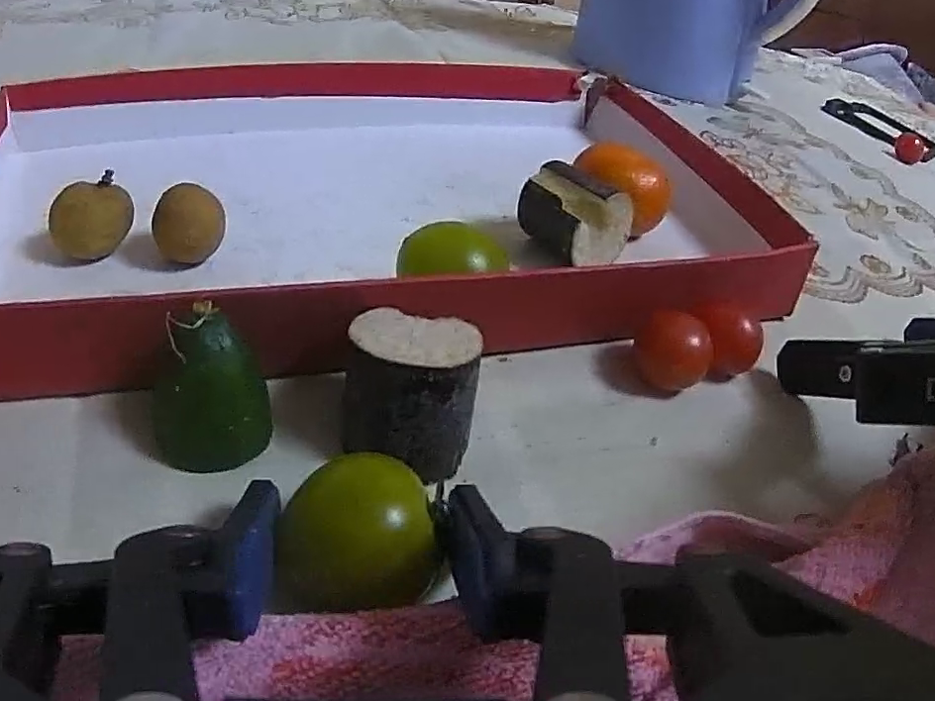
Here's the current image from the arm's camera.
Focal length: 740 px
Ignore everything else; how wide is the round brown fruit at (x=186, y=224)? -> approximately 0.024 m
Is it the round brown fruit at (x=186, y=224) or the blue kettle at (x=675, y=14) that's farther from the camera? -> the blue kettle
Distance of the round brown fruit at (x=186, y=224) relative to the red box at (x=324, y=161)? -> approximately 0.106 m
